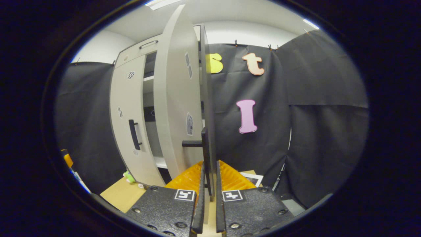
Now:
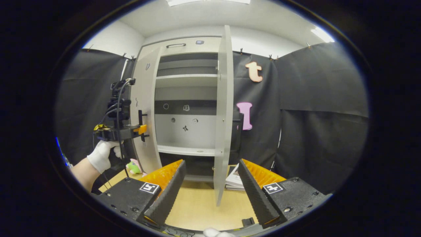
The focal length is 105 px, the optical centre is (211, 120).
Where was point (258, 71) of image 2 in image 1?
[258, 63]
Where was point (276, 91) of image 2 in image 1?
[281, 84]
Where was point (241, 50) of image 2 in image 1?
[235, 41]
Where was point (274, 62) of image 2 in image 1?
[274, 52]
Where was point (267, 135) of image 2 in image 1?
[275, 136]
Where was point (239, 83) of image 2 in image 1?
[238, 78]
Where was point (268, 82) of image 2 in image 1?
[272, 75]
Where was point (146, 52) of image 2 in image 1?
[122, 57]
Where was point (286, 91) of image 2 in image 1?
[293, 83]
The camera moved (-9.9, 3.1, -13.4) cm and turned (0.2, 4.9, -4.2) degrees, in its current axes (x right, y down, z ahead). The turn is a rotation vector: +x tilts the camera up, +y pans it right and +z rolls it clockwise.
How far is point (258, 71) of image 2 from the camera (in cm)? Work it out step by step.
In image 1: (258, 63)
Lens distortion: too large to triangulate
Depth ≈ 99.7 cm
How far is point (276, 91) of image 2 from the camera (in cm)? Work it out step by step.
In image 1: (281, 84)
Lens distortion: too large to triangulate
Depth ≈ 101.4 cm
